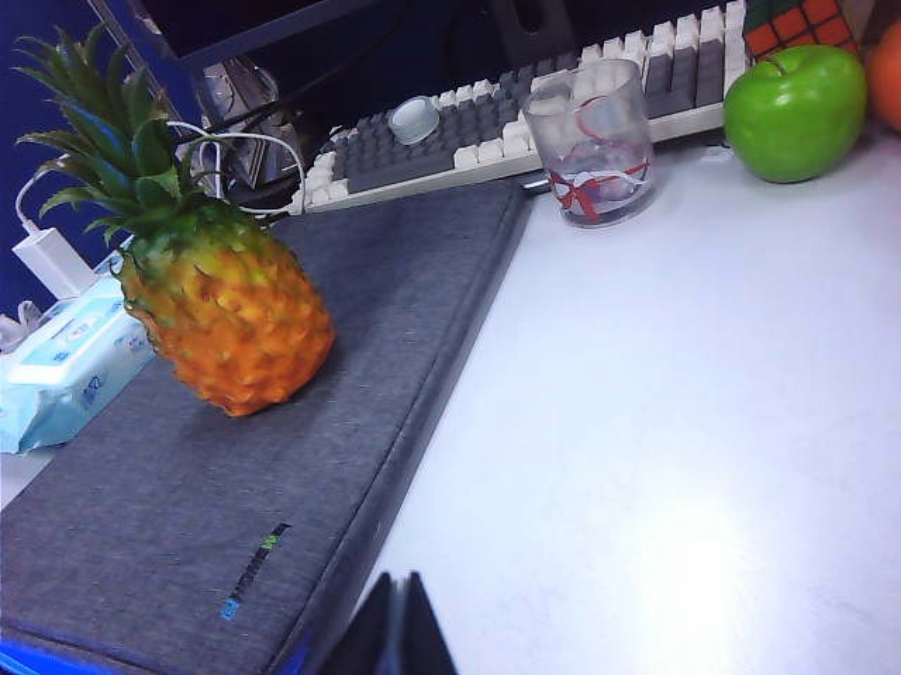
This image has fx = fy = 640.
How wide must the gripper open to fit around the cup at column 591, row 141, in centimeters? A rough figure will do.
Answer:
7 centimeters.
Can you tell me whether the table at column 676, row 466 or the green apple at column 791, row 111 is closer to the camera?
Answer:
The table.
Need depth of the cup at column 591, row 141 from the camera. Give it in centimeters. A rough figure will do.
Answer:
42 centimeters.
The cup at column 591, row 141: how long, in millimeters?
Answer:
114 millimeters.
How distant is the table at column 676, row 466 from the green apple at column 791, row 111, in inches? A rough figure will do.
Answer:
9 inches.
